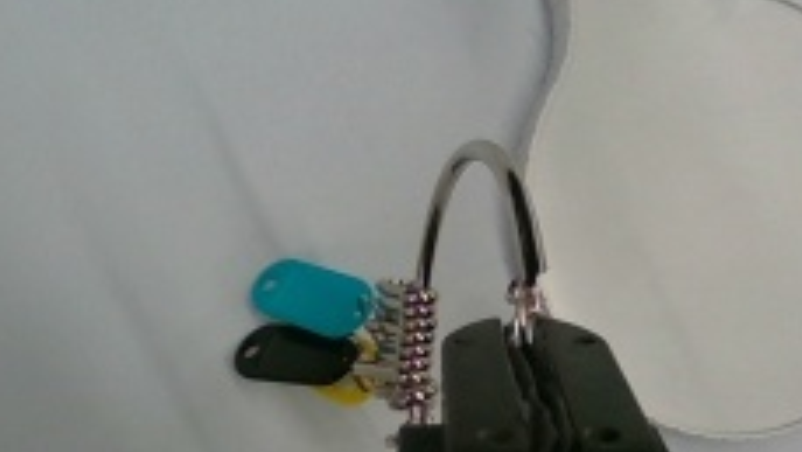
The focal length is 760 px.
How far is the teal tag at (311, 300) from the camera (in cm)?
25.3
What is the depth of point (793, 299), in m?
0.290
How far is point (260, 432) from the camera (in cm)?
26.0
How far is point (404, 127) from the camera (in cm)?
27.0
